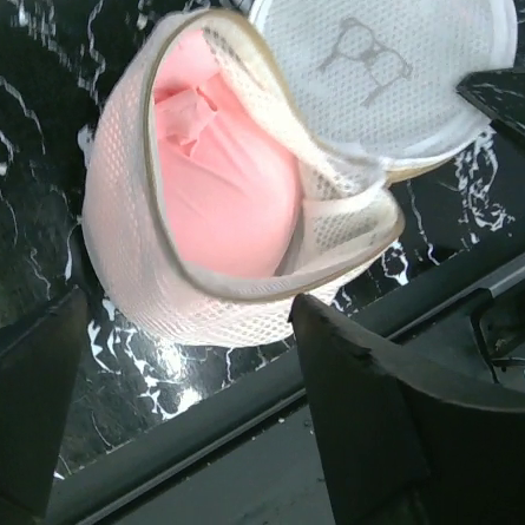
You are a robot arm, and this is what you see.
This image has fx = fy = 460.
- Figure out the distance from the fingertips to the laundry bag @ <185, 303>. [m]
= 0.05
- In this image, is the light pink soft fabric bra less than 0.07 metres from the tips of the fingers?
= No.
